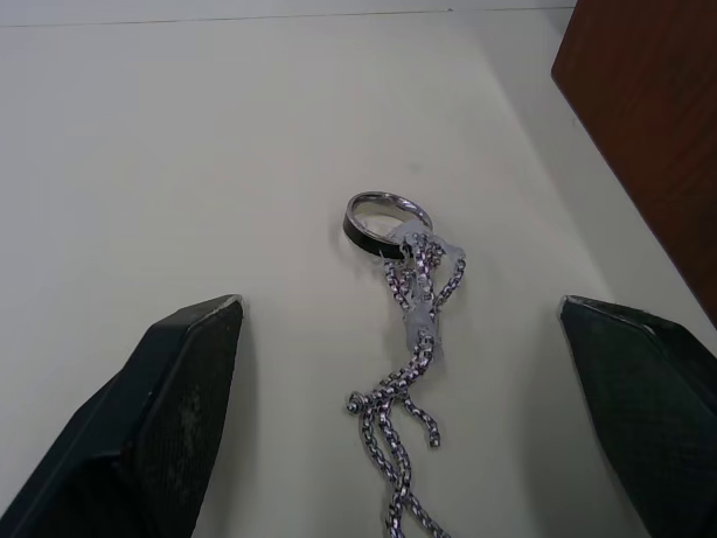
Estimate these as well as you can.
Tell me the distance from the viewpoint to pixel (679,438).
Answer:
The camera is separated from pixel (679,438) by 6.3 centimeters.
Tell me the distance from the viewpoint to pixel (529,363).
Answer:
The camera is separated from pixel (529,363) by 9.8 centimeters.
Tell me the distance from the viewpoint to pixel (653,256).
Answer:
The camera is separated from pixel (653,256) by 11.6 centimeters.
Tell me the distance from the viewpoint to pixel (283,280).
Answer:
The camera is separated from pixel (283,280) by 11.0 centimeters.
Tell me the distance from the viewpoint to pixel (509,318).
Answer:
The camera is separated from pixel (509,318) by 10.4 centimeters.
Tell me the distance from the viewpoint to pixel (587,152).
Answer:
The camera is separated from pixel (587,152) by 14.1 centimeters.
